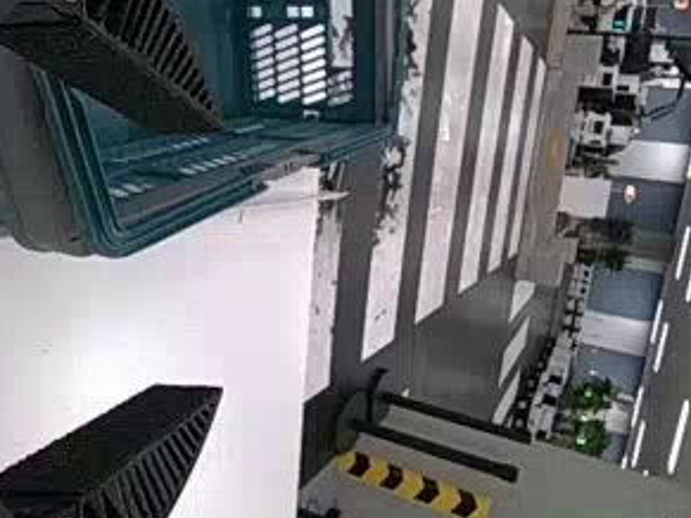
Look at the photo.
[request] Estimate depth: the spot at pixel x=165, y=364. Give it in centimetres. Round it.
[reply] 48 centimeters
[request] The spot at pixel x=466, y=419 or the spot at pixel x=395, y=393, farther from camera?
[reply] the spot at pixel x=395, y=393
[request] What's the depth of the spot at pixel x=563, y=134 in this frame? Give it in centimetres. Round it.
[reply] 698 centimeters
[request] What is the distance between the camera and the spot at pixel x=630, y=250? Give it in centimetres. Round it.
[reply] 1219 centimeters
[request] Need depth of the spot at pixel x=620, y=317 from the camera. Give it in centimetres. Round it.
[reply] 1242 centimeters
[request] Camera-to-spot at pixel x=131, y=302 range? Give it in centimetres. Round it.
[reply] 44 centimeters
